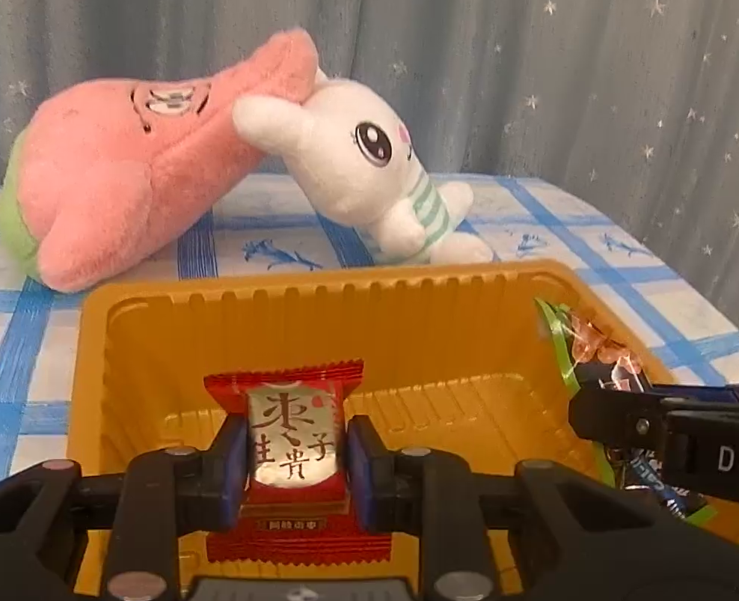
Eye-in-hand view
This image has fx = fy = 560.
Operator: Need depth of the pink plush near <122, 191> from the camera. Give it in centimeters.
Robot: 28.5 cm
Operator: Need depth of the red candy packet near <288, 453> from the camera. Give it in centimeters.
Robot: 13.4 cm
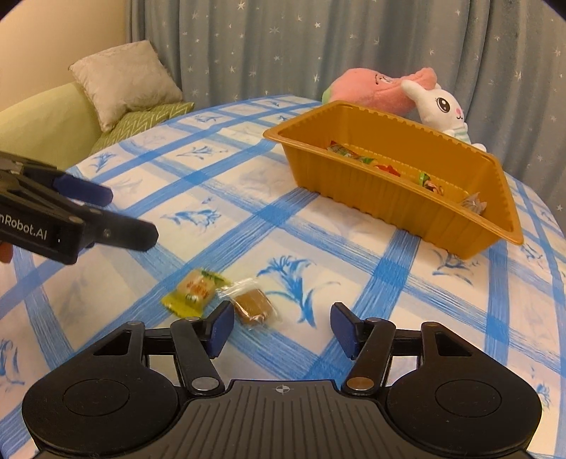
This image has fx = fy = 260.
Operator: Need depth of the yellow wrapped candy near <195, 291> from the camera. Give it in centimeters.
Robot: 16.2 cm
Operator: Need depth of the white bunny plush near <442, 109> from the camera. Give it in centimeters.
Robot: 33.6 cm
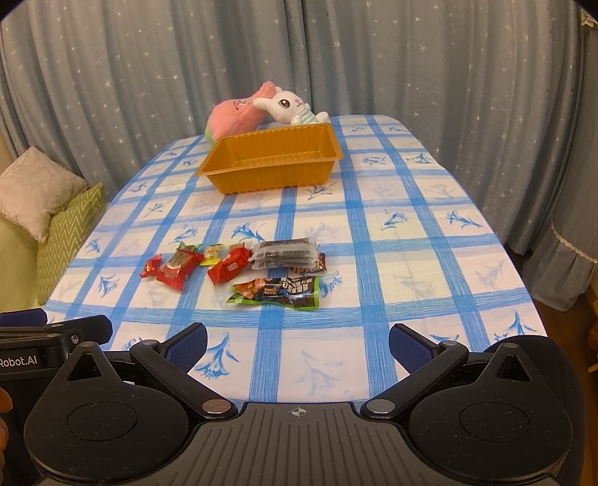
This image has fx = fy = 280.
Operator: Need depth of the red packet near <178, 270> from the camera. Give it in centimeters.
Robot: 35.4 cm
Operator: Need depth of the white bunny plush near <290, 107> from the camera. Give it in centimeters.
Robot: 62.8 cm
